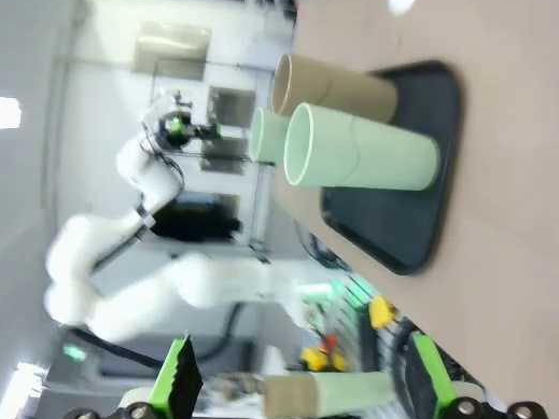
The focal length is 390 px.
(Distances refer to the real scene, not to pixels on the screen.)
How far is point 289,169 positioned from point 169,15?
414.6 cm

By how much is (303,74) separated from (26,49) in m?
3.250

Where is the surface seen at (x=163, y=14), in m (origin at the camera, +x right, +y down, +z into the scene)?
(-1.276, -2.135, 3.785)

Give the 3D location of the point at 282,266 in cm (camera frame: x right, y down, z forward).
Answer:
(0.8, 14.2, 96.9)

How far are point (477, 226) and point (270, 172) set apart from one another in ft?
13.114

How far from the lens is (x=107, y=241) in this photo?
923 millimetres

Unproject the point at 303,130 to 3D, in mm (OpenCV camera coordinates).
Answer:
(26, -88, 432)

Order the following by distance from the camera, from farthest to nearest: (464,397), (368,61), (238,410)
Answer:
(238,410), (368,61), (464,397)

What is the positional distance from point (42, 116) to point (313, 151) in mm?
3866

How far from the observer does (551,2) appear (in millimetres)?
252

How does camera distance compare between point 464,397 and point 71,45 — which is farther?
point 71,45

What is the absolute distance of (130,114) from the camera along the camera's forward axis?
12.749 feet

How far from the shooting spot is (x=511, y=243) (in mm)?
307

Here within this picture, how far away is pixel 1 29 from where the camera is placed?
2.079 m

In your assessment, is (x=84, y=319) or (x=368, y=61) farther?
(x=84, y=319)

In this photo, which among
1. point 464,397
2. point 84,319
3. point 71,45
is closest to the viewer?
point 464,397

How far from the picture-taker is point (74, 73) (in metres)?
3.680

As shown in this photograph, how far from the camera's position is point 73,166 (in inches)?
150.96

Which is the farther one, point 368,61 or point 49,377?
point 49,377

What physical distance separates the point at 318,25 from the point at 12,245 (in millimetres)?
3225

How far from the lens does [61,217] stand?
3.888 m

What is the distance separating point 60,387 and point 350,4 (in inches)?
154.58

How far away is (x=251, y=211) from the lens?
4335mm
